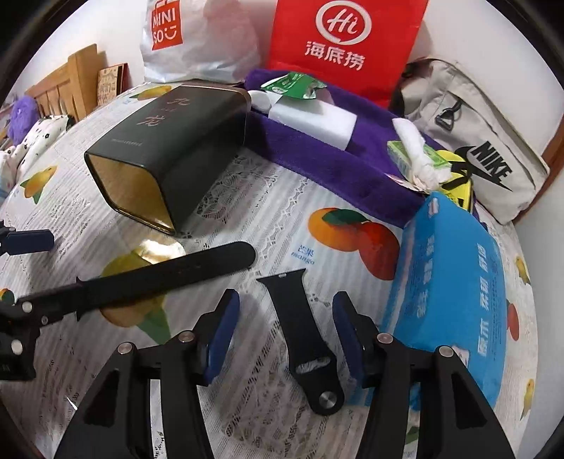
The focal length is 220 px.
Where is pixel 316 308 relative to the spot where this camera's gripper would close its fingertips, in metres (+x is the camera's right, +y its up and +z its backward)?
(0.018, -0.007, -0.002)

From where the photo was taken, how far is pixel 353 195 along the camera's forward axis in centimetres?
18.0

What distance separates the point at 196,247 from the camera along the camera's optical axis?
13.8cm

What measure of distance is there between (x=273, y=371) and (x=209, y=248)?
0.088 m

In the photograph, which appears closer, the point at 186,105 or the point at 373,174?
the point at 186,105

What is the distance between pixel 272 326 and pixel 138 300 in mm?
86

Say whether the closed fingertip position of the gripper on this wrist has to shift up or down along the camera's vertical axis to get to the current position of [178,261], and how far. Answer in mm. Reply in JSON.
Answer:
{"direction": "up", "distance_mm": 23}

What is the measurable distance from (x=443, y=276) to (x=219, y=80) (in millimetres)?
410

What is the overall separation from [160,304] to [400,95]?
0.436m

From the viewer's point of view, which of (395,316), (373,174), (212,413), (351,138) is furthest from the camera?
(351,138)

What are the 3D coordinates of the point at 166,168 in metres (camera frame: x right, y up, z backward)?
(-0.063, 0.037, -0.097)

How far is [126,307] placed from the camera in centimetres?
10.4

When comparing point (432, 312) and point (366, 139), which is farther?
point (366, 139)

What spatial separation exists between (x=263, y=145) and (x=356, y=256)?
128mm

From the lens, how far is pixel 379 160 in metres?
0.232

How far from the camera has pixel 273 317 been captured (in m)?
0.123

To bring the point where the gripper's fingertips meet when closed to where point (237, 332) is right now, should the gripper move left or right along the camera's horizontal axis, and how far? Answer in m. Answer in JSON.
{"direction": "left", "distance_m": 0.029}

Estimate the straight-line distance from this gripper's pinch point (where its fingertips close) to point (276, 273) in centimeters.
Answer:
2.0

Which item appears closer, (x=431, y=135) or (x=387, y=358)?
(x=387, y=358)

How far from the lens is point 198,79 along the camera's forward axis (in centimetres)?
30.1

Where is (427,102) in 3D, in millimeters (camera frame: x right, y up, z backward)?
(234, 227, -250)

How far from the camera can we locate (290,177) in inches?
7.43

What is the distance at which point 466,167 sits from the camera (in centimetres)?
18.6

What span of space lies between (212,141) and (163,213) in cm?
5.9

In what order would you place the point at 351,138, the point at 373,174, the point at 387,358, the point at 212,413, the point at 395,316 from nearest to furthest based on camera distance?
the point at 387,358
the point at 212,413
the point at 395,316
the point at 373,174
the point at 351,138

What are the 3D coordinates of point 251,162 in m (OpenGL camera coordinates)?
(-0.032, 0.072, -0.191)

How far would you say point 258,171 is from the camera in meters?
0.186
